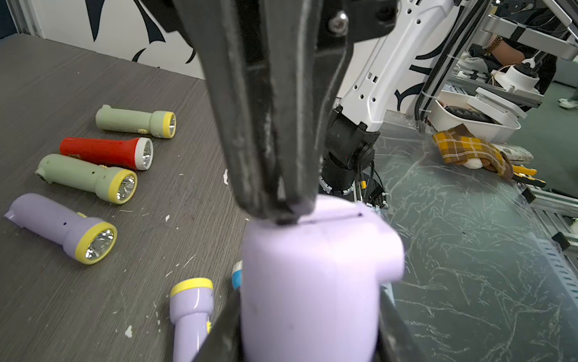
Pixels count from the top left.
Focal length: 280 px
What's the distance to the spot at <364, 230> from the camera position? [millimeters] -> 70 mm
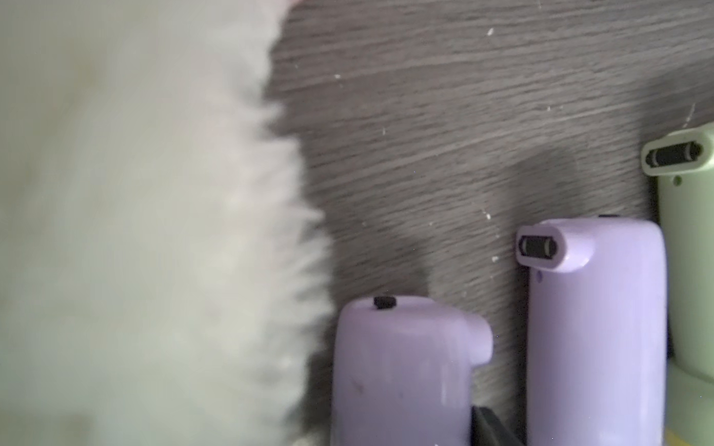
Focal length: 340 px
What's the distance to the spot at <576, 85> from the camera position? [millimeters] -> 124 mm
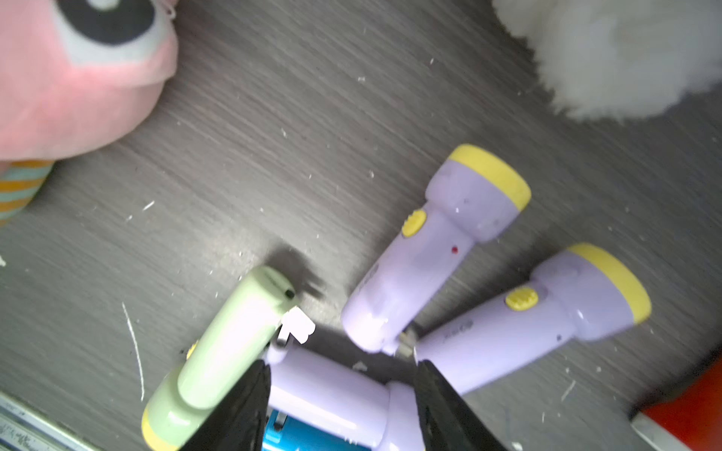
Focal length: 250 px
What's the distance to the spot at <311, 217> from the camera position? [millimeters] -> 170 mm
